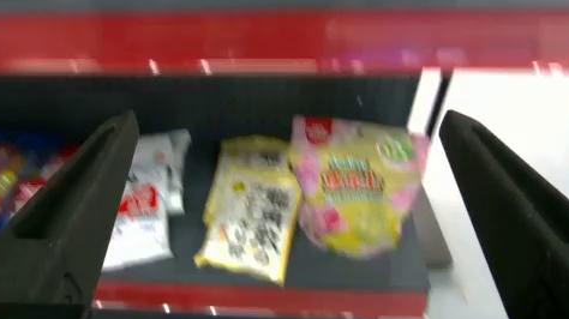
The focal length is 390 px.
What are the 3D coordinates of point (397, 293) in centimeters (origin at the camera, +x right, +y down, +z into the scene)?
(15.8, 18.8, 57.7)

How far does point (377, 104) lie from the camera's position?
698 millimetres

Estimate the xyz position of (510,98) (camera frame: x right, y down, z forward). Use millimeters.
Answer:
(898, -244, 1623)

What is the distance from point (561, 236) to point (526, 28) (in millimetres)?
230

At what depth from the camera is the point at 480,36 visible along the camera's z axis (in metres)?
0.267

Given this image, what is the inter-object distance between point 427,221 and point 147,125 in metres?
0.863

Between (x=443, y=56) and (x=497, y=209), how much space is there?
203 millimetres

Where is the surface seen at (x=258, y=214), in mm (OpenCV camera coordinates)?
(-41, 86, 626)

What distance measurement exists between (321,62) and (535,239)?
0.207 meters

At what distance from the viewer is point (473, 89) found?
1.665 meters

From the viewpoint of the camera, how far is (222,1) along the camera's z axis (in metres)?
0.266

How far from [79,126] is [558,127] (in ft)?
5.319

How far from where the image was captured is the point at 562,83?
5.498ft

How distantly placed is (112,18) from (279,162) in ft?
1.556

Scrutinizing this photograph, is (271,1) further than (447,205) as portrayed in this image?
No

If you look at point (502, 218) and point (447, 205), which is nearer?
point (502, 218)

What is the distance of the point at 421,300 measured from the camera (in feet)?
1.901

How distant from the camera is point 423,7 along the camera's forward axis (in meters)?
0.260

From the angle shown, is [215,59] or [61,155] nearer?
[215,59]

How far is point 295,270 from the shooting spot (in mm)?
590

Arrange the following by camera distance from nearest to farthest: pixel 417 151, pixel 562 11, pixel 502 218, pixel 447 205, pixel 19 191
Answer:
pixel 502 218 < pixel 562 11 < pixel 417 151 < pixel 19 191 < pixel 447 205

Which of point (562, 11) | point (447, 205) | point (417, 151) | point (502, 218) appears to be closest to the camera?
point (502, 218)

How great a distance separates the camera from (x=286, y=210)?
639 mm
